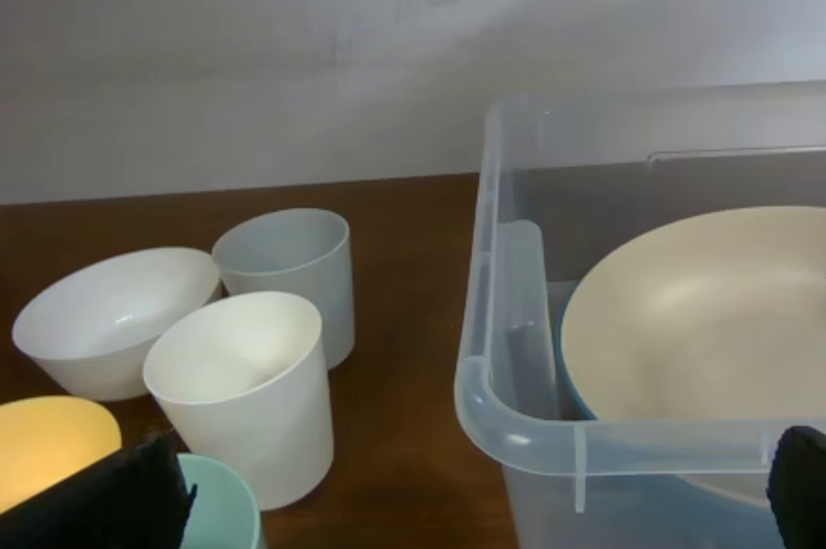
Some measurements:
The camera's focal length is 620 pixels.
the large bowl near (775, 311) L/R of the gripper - right
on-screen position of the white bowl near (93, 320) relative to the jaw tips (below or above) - above
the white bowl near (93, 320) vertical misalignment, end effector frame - down 15.3 centimeters
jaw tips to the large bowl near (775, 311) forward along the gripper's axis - 22.1 centimeters
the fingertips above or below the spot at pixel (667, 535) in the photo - above
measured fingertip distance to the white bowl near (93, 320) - 40.8 centimeters
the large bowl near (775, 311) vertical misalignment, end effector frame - down 11.1 centimeters
